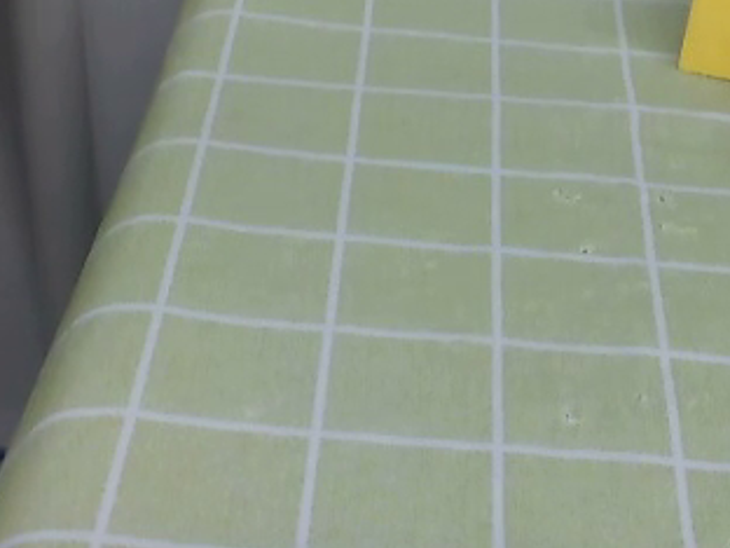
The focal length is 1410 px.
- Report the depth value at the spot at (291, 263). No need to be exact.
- 43 centimetres
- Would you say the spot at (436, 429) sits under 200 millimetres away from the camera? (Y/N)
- N
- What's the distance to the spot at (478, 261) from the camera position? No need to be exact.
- 43 centimetres
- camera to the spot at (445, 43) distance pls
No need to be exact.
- 53 centimetres
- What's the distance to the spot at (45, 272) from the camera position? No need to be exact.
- 98 centimetres
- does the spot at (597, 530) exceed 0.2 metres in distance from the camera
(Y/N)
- Y
